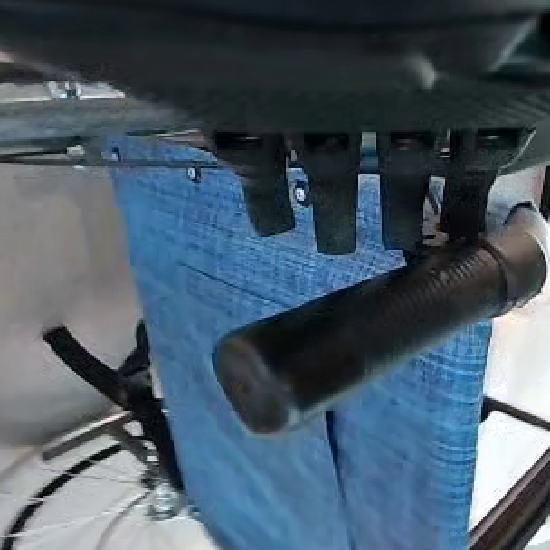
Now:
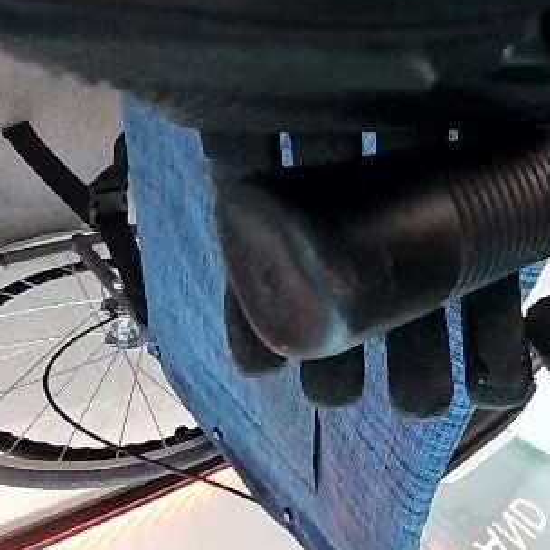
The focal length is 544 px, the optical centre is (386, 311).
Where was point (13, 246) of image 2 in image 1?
[52, 443]
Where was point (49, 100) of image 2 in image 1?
[70, 306]
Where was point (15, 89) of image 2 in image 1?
[39, 306]
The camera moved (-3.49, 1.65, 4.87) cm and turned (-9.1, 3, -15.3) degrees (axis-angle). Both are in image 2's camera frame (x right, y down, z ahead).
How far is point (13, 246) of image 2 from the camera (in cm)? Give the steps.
In image 1: (52, 443)
Lens distortion: small
Corrected for the turn = (52, 443) rotated by (9.1, -3, 15.3) degrees = (4, 260)
Disparity in y = 260 − 246 = 14 px
Pixels from centre = 260 − 311 = -51 px
Depth = (focal length × move down − pixels from centre × move ahead) ÷ disparity = (544 × 1.65 − (-51) × 4.87) ÷ 14 = (897.6 − (-248.37)) ÷ 14 = 1145.97 ÷ 14 = 81.9 cm
